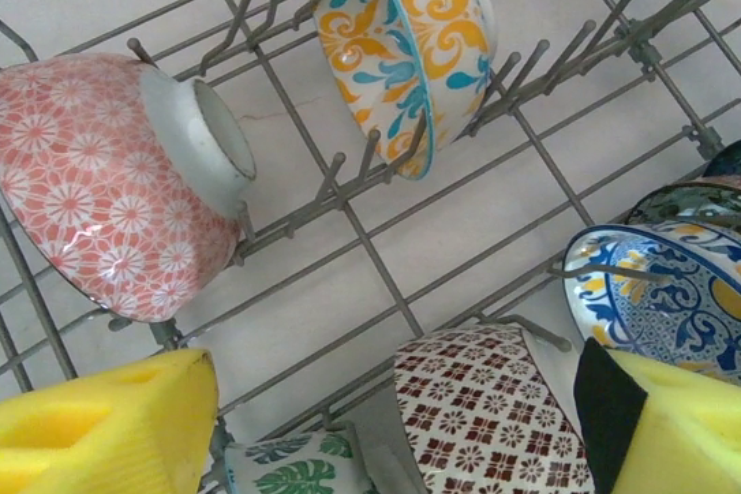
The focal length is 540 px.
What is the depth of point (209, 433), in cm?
9.3
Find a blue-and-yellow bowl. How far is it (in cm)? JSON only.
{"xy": [691, 300], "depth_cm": 25.7}
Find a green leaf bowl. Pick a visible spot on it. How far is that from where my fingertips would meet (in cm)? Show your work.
Where the fingertips would meet: at (402, 377), depth: about 9.4 cm
Green leaf bowl: at (295, 479), depth: about 18.3 cm
Forward = object depth - fingertip depth = 18.3 - 9.4 = 8.9 cm
Right of the fingertips: about -3.5 cm
Down from the fingertips: about 6.7 cm
Total distance = sqrt(forward^2 + right^2 + down^2) = sqrt(8.9^2 + (-3.5)^2 + 6.7^2) = 11.7 cm
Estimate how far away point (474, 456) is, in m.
0.168
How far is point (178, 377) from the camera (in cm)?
7.9
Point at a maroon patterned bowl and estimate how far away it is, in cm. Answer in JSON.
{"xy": [506, 418], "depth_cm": 17.4}
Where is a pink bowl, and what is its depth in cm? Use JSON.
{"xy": [90, 179], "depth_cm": 16.9}
